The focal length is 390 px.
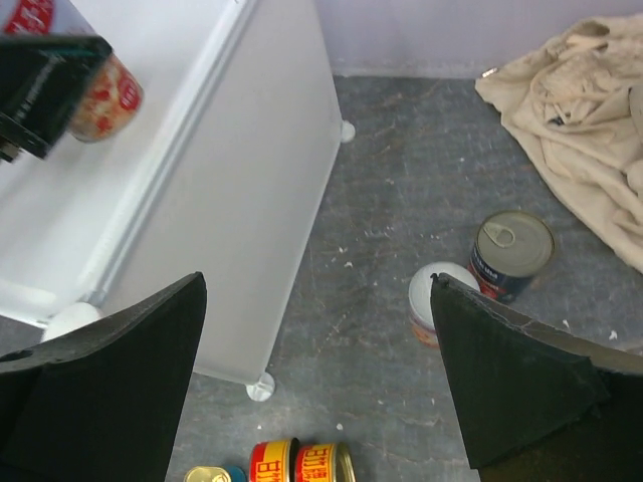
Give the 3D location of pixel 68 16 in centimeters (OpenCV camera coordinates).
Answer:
(-14.6, -13.1, 22.5)

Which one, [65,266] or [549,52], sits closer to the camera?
[65,266]

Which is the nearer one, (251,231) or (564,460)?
(564,460)

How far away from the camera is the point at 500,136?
1.885ft

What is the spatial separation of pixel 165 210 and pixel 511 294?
1.206 ft

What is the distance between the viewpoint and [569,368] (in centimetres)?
6.7

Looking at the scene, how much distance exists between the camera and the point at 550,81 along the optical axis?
20.91 inches

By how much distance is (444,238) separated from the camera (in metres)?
0.526

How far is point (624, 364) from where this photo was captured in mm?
67

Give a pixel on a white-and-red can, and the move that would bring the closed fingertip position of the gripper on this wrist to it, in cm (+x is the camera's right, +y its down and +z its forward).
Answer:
[422, 291], offset (9.9, 3.1, 22.9)

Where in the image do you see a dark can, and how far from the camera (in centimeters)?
(512,256), 39.2 centimeters

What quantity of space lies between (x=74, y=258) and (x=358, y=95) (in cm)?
54.1

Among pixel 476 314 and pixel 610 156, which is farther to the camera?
pixel 610 156

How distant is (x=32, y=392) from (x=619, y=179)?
0.588m

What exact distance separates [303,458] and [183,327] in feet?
1.097

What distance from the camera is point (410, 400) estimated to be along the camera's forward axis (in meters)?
0.451

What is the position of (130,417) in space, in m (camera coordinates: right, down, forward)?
(-0.044, 0.041, 0.090)

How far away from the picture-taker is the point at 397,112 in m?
0.632

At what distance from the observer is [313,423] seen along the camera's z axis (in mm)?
461
